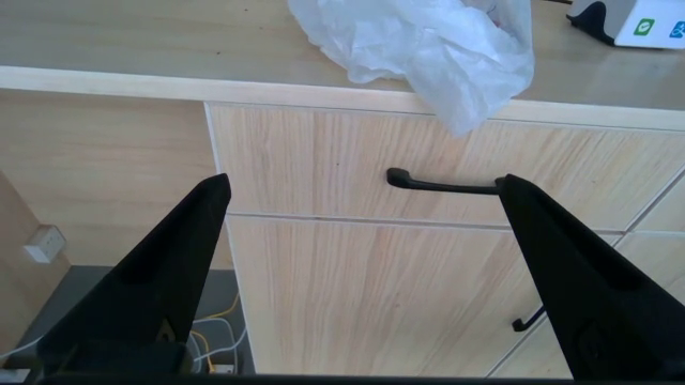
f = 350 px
(1) The black bar handle at (444, 184) — depth? (Unit: inches) Spell it out.
Solution: Fourteen inches
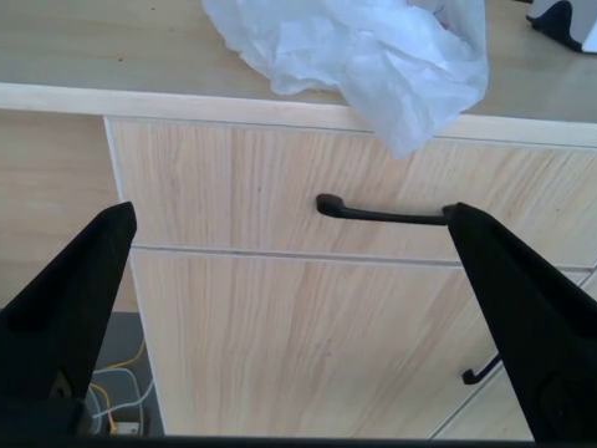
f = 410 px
(2) The drawer at (241, 187) — depth? (Unit: inches) Spell it out.
Solution: Thirteen inches
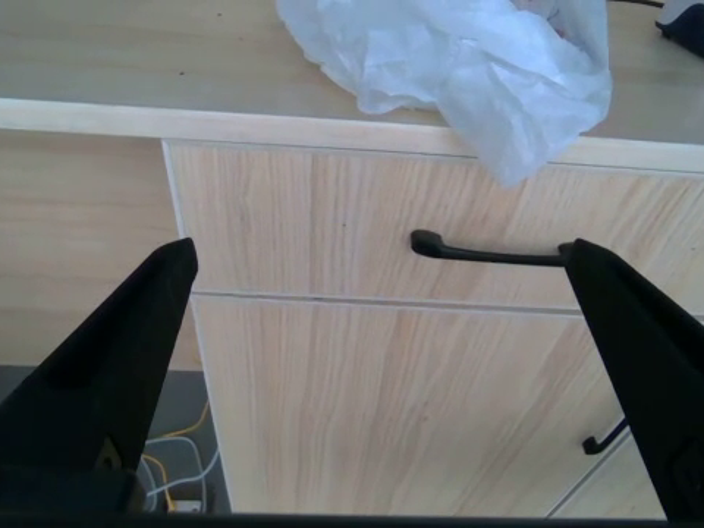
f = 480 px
(3) Pixel (91, 267) — depth? (Unit: inches) Spell it out.
Solution: Thirty-nine inches
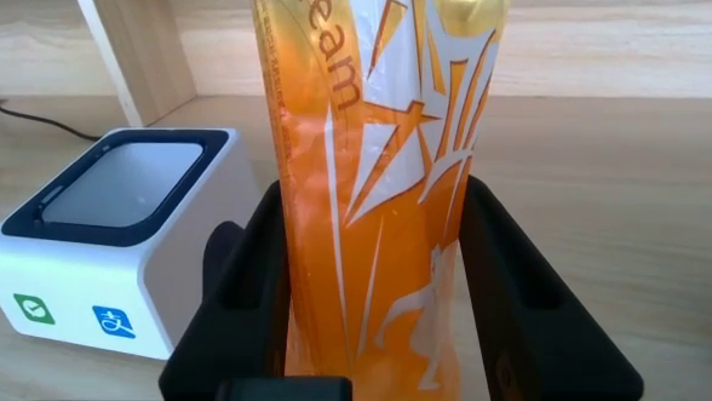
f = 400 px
(4) Pixel (613, 234) — depth? (Unit: inches) Spell it out.
Solution: Nine inches
